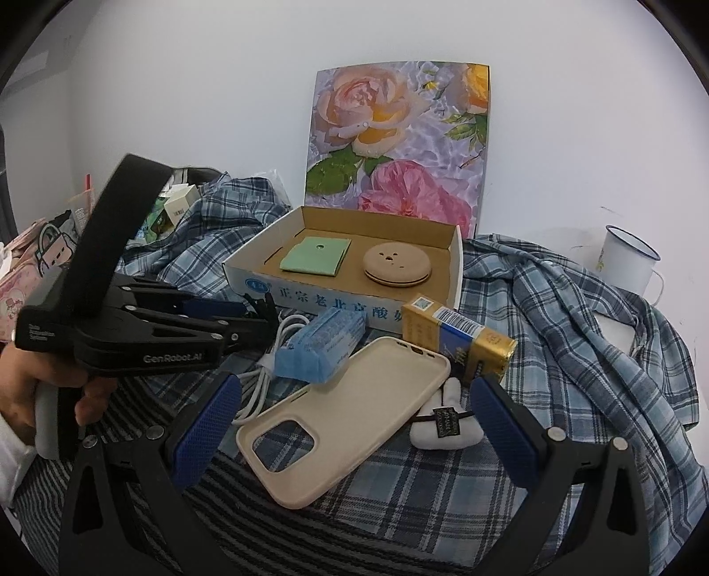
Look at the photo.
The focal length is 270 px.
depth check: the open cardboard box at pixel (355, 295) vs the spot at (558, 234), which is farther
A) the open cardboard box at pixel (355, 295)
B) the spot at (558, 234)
B
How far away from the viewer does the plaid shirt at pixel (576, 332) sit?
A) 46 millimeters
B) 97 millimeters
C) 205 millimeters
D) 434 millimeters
C
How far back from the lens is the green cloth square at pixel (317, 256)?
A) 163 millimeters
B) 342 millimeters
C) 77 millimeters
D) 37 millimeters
B
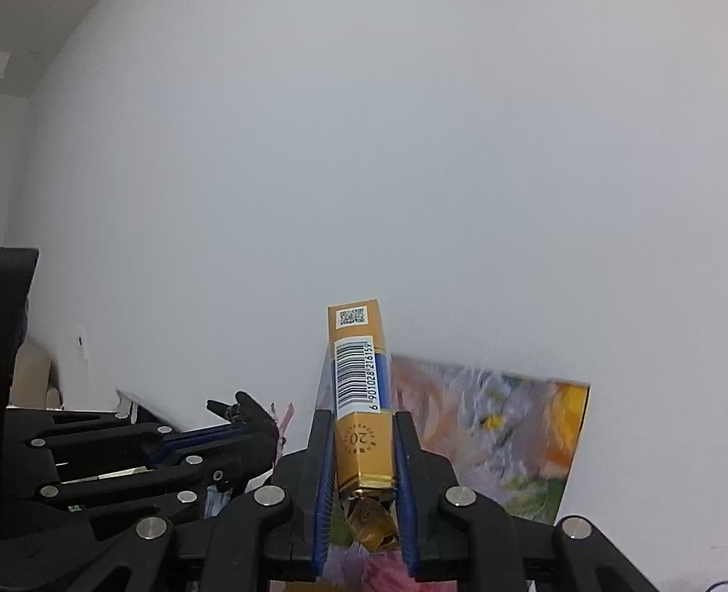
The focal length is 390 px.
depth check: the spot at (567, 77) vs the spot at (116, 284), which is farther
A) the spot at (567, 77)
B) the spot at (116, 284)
B
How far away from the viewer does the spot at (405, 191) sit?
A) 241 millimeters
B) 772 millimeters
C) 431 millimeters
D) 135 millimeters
C
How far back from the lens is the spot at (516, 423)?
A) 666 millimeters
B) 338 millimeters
B
